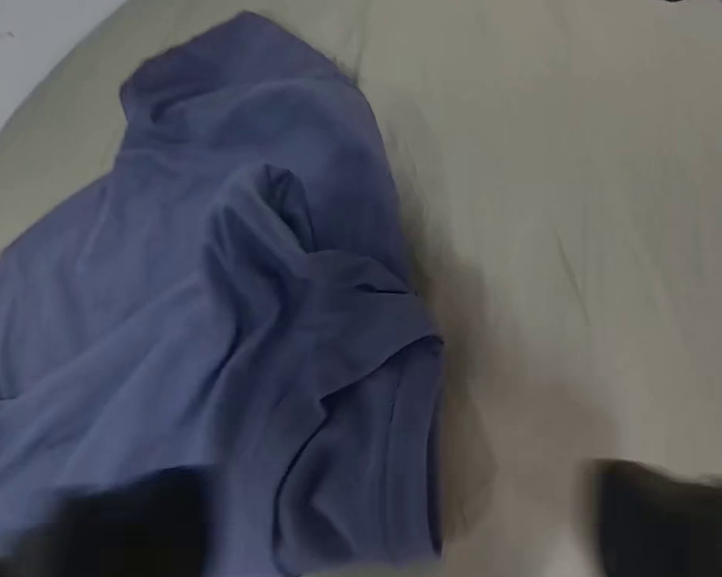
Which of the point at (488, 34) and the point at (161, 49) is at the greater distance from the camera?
The point at (161, 49) is the farther one.
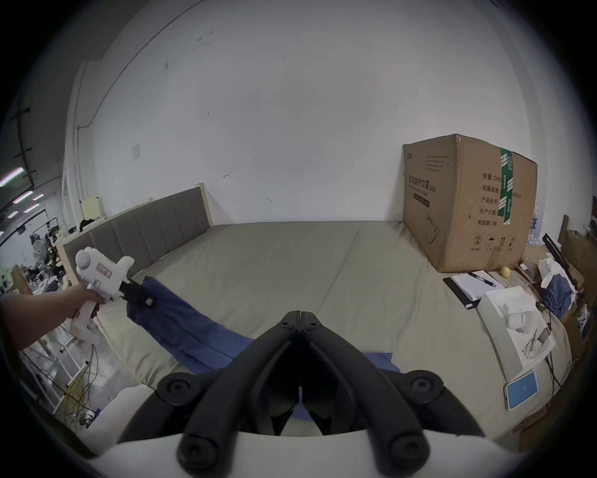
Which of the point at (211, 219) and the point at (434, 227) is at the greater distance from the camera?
The point at (211, 219) is the farther one.
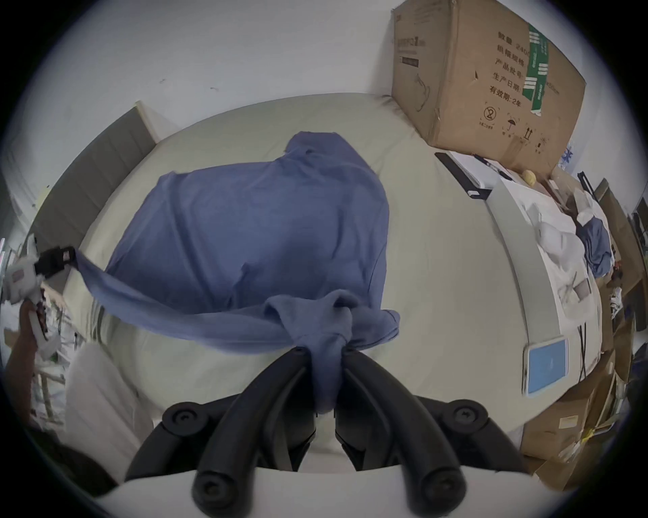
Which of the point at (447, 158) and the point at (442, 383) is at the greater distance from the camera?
The point at (447, 158) is the farther one.
